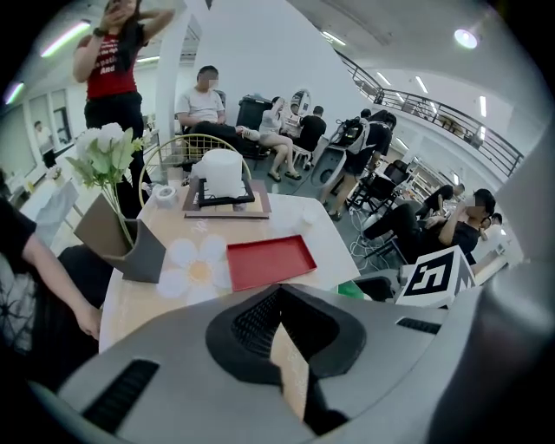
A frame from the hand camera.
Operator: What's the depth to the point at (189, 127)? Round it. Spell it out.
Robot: One hundred one centimetres.
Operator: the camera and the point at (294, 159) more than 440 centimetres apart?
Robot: Nope.
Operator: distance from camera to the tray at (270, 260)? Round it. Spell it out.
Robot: Twenty-nine centimetres.
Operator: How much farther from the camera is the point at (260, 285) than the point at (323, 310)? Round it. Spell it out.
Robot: Eighteen centimetres.
